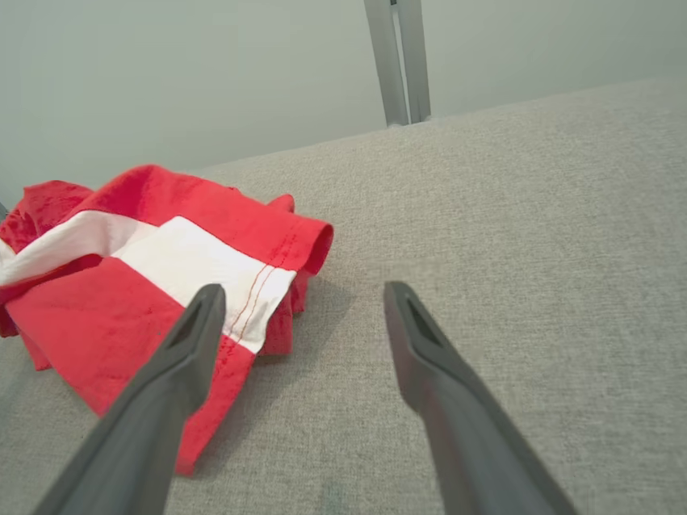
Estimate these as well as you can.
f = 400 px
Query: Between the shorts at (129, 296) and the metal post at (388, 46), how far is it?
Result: 575 millimetres.
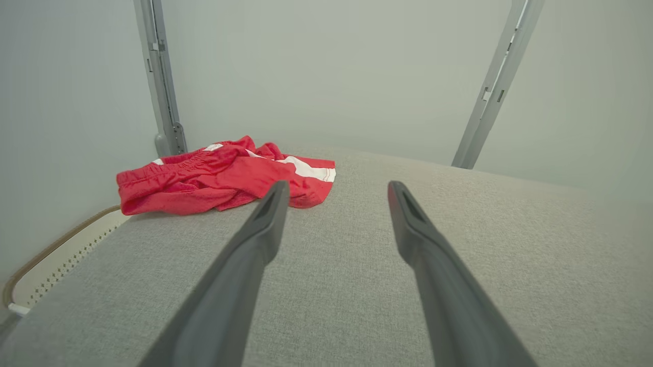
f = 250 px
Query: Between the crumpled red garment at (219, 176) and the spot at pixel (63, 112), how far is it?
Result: 418 millimetres.
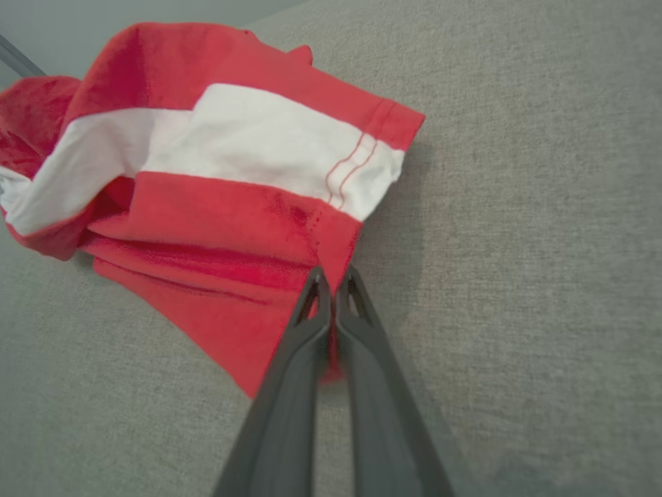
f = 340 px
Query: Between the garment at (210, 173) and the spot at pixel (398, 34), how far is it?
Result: 155 millimetres.
